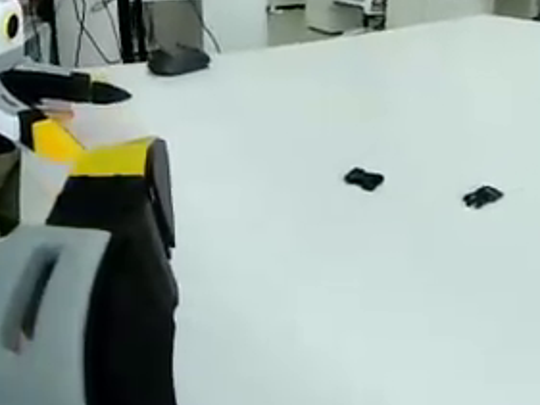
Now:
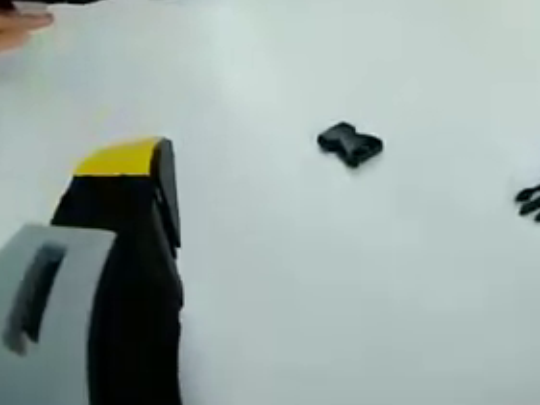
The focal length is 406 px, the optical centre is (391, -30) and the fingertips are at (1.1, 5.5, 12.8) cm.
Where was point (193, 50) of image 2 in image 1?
[197, 122]
